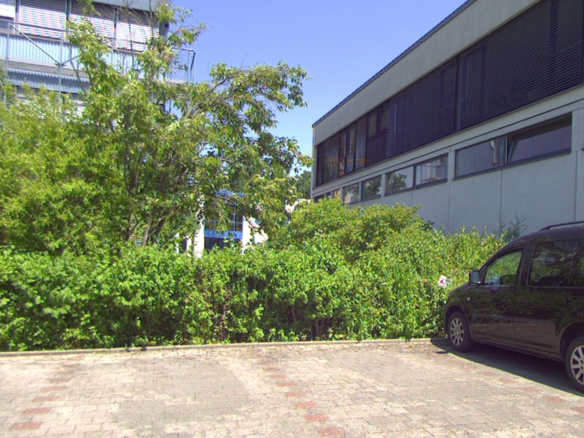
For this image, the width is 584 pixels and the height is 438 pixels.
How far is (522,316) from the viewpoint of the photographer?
640 centimetres

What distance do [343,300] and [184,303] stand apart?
258 centimetres

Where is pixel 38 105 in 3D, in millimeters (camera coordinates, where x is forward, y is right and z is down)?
(8785, -3945, -1696)

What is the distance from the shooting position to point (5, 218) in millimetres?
7842

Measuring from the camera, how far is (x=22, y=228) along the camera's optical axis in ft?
27.0

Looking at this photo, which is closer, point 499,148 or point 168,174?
point 168,174

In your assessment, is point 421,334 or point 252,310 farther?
point 421,334

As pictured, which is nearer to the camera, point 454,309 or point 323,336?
point 454,309

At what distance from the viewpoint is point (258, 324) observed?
8.54 metres

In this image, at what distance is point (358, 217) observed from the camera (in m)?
17.7

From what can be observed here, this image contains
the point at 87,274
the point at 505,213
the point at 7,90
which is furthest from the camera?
the point at 505,213

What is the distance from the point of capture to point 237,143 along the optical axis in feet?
39.2

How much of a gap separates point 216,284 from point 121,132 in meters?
2.75

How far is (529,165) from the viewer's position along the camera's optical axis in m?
13.6

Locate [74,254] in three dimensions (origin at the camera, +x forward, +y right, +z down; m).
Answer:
(8.00, -3.14, 0.50)

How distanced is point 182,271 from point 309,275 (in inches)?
78.7

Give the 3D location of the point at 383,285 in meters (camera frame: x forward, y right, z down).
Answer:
(9.10, 1.59, 1.11)

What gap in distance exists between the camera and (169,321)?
824 cm

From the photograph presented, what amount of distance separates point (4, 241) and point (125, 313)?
206cm

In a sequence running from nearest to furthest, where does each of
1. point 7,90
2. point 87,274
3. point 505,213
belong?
1. point 87,274
2. point 7,90
3. point 505,213

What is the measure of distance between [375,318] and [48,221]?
17.7ft

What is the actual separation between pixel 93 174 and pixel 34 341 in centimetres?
303

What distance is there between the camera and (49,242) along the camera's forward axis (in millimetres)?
8159
